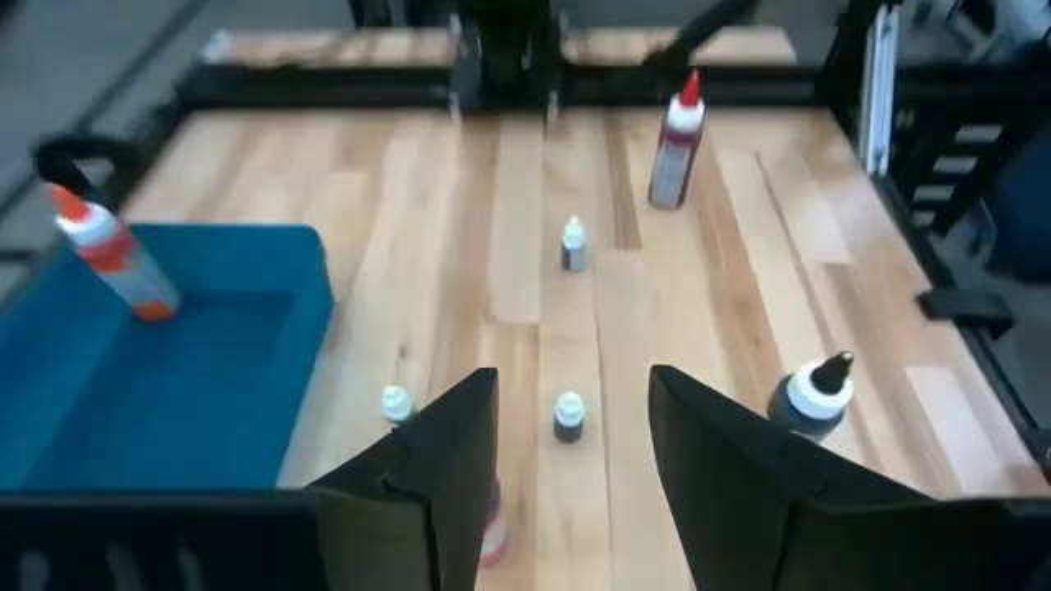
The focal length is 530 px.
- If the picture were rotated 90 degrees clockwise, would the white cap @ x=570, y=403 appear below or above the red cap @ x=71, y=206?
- below
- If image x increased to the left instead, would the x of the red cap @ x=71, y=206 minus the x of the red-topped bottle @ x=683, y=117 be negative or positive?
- positive
